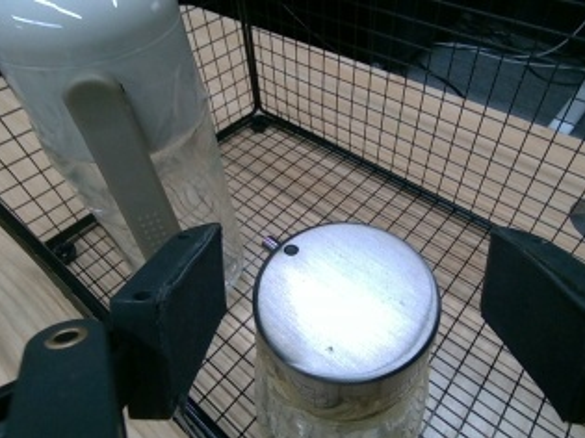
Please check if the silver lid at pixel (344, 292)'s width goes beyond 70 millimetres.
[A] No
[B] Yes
[A] No
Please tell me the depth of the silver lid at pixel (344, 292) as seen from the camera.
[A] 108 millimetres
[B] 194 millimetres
[A] 108 millimetres
